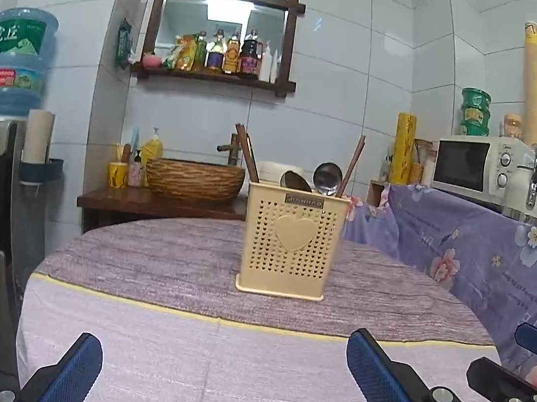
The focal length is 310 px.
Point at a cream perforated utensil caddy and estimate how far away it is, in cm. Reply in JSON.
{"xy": [287, 242], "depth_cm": 40.9}
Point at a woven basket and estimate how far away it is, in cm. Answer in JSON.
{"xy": [195, 178], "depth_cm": 99.8}
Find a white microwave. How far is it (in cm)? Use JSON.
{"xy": [477, 169], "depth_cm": 79.8}
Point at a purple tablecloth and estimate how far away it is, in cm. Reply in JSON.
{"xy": [224, 390], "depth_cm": 23.8}
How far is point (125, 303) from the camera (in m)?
0.351
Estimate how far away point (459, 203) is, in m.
0.811
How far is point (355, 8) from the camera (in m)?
1.160
